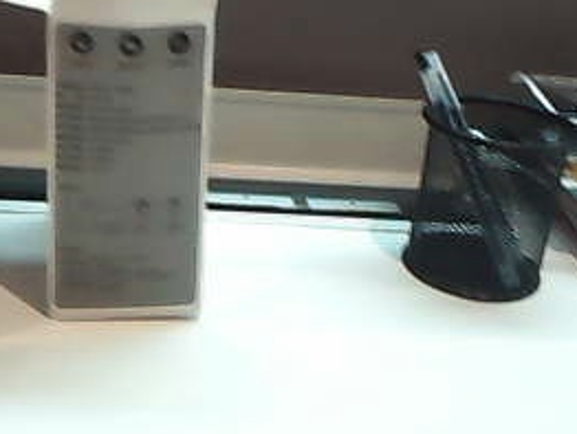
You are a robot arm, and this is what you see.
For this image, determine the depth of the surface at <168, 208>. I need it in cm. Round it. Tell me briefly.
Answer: I'd estimate 50 cm.
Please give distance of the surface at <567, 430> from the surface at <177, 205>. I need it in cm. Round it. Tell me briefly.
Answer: 21 cm or so.
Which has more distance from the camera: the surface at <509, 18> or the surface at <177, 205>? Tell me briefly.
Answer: That would be the surface at <509, 18>.
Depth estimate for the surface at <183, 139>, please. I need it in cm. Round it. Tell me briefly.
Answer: I'd estimate 48 cm.
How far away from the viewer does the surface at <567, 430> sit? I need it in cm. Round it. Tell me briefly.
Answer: Estimated at 49 cm.
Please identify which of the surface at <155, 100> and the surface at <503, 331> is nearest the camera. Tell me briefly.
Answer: The surface at <155, 100> sits closer.
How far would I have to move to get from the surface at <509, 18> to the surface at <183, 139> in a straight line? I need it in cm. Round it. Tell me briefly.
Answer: Roughly 35 cm in a straight line.
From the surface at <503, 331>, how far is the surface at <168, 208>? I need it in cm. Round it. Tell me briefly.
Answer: Around 20 cm, point to point.
